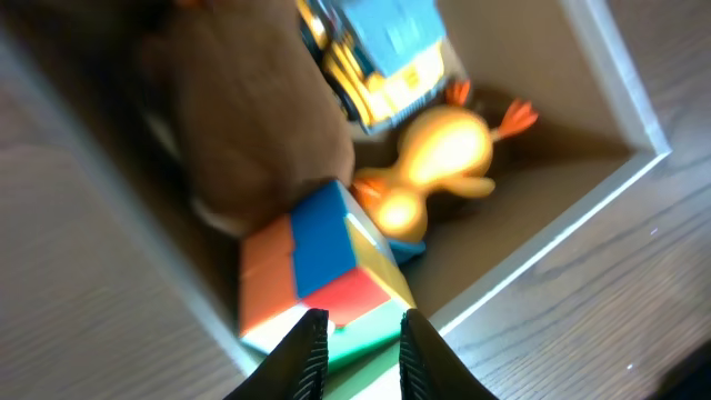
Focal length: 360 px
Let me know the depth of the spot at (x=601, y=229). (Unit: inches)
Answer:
Approx. 10.9in.
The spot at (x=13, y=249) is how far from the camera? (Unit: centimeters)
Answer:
Approx. 19.1cm.
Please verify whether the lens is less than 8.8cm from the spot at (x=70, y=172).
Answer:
No.
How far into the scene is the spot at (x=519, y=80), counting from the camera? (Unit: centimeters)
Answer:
Approx. 19.6cm.
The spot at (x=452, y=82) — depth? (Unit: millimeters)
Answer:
Approx. 227mm.
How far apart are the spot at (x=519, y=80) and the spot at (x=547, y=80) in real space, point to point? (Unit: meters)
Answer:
Approx. 0.019m.
